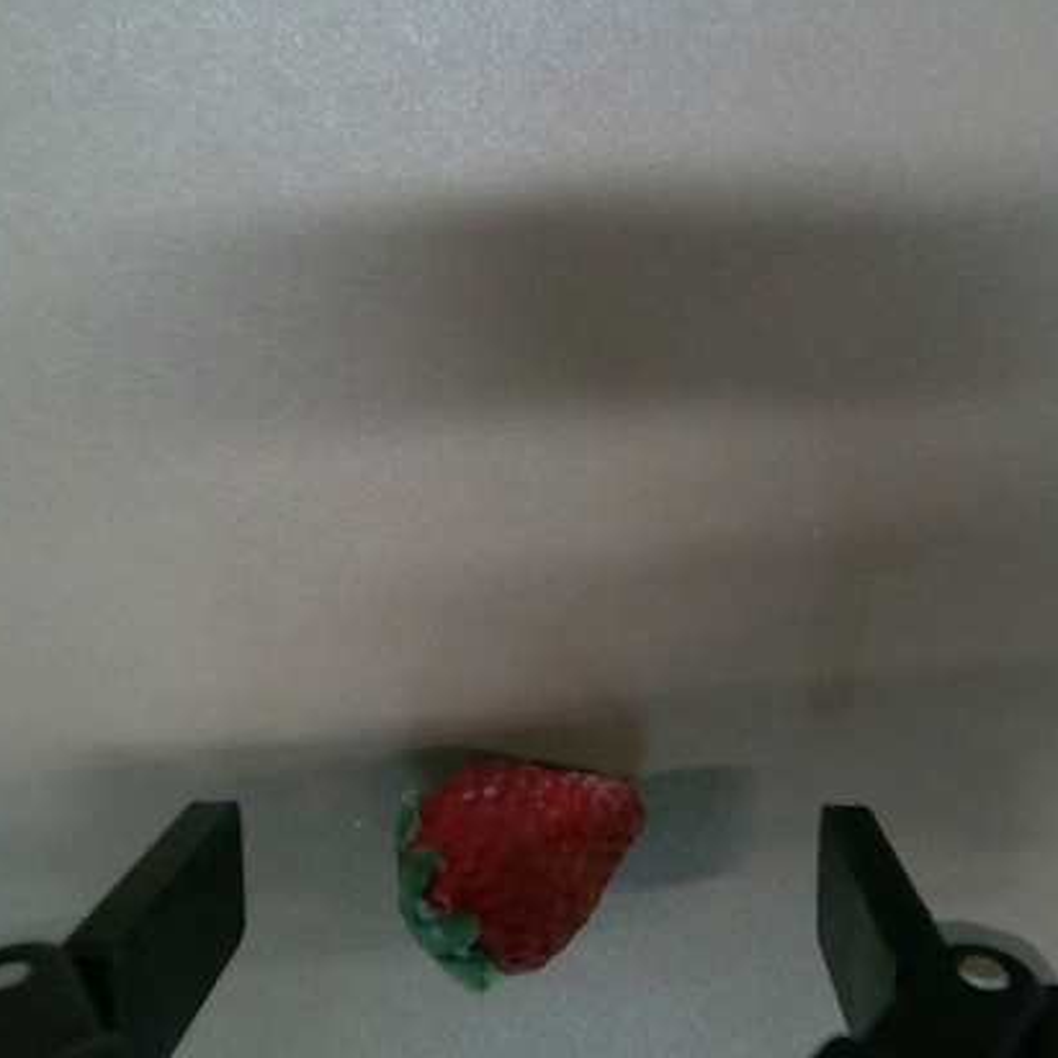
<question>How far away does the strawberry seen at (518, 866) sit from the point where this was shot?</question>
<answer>The camera is 14.0 centimeters from the strawberry seen at (518, 866).</answer>
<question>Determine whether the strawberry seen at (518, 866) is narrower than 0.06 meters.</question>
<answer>Yes.</answer>
